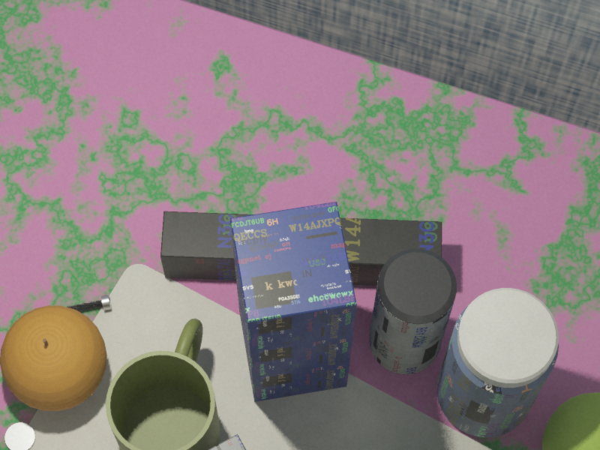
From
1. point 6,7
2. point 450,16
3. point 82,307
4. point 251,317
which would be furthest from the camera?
point 450,16

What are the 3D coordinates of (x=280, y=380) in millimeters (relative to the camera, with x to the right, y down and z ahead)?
(-14, 110, 1138)

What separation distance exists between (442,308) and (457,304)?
143 mm

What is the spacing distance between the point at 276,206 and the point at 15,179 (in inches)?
7.98

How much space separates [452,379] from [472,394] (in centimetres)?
2.2

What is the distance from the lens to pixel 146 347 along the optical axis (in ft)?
3.922

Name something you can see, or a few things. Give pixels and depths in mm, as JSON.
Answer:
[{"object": "jar", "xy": [497, 361], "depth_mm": 1041}, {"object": "mug", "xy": [165, 399], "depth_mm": 1177}]

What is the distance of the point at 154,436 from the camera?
3.830 ft

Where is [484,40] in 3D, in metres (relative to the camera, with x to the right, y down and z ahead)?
(0.163, -0.163, 1.422)

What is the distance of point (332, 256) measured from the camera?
101.2cm

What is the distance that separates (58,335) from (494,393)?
1.006 feet

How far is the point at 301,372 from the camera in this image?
3.697 ft

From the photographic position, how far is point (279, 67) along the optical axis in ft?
4.194

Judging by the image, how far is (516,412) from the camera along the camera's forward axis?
111.0cm

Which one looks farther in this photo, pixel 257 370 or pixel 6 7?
pixel 6 7

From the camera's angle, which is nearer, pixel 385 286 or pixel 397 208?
pixel 385 286

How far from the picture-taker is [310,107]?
1.266 meters

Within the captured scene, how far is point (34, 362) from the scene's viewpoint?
1121 millimetres
